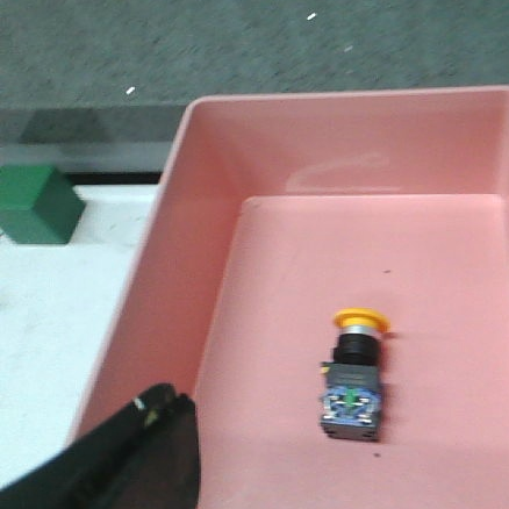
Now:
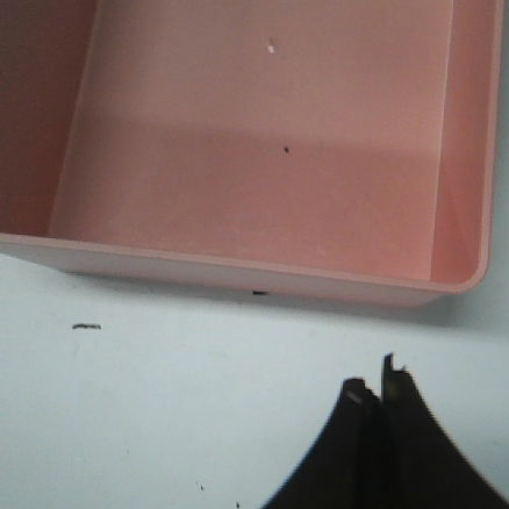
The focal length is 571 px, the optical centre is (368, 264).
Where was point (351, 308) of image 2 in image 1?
out of view
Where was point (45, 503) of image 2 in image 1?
out of view
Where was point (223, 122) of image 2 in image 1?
[316, 432]
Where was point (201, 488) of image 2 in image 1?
out of view
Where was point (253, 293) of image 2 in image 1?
out of view
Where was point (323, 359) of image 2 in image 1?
out of view
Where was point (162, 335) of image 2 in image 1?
out of view
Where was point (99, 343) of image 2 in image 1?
out of view
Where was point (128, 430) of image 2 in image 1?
out of view
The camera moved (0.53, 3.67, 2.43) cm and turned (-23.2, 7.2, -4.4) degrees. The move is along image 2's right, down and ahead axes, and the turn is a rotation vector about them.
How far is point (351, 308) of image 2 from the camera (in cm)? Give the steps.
Match in image 1: out of view, so can't triangulate
Depth ≈ 32.9 cm
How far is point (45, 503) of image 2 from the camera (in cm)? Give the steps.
Match in image 1: out of view, so can't triangulate
Depth ≈ 30.0 cm
